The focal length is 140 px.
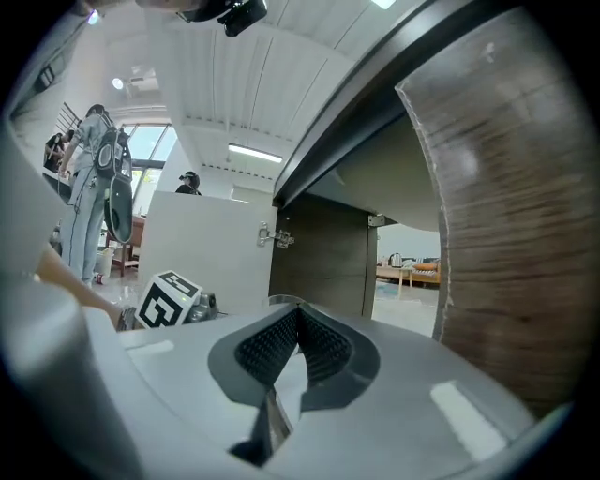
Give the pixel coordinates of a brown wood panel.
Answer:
(506,207)

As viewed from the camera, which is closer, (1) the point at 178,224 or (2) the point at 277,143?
(1) the point at 178,224

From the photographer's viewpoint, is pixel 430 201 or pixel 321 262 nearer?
pixel 430 201

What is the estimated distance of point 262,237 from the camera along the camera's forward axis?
36.6 centimetres

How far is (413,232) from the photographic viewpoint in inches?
127.23

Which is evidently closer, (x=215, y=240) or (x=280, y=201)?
(x=215, y=240)

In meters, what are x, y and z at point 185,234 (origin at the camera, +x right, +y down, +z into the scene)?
(-0.297, 0.000, 0.306)

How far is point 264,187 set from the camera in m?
4.538

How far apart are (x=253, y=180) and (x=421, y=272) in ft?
17.211

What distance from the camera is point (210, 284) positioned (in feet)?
1.021

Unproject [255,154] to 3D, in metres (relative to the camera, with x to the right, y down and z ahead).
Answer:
(-0.981, -1.766, 2.767)

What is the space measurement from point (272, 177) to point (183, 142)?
276.2 cm

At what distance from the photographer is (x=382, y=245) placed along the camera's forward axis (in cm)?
409.5

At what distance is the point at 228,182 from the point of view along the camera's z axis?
4095 mm

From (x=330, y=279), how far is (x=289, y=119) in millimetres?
2896

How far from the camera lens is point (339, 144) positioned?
0.525 feet

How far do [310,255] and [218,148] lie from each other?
13.253ft

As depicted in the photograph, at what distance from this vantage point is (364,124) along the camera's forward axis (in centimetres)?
12.2
